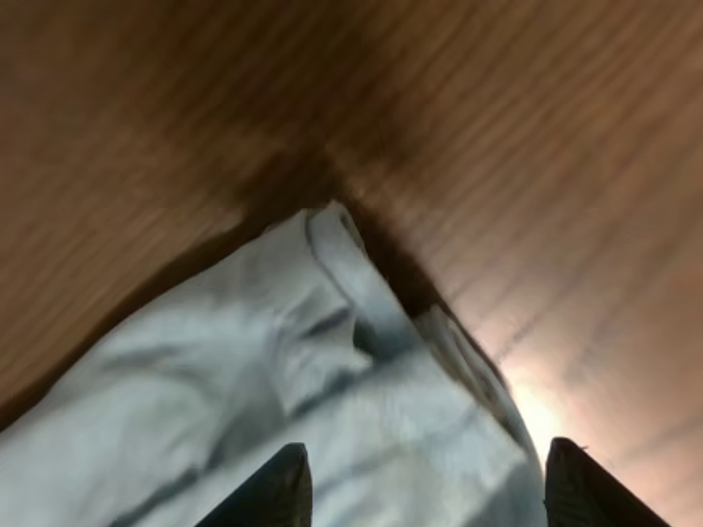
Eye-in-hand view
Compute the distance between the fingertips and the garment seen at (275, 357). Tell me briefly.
My estimate: 0.059 m.
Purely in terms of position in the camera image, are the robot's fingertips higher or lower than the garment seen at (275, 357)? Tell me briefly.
In the camera image, the robot's fingertips appear lower than the garment seen at (275, 357).
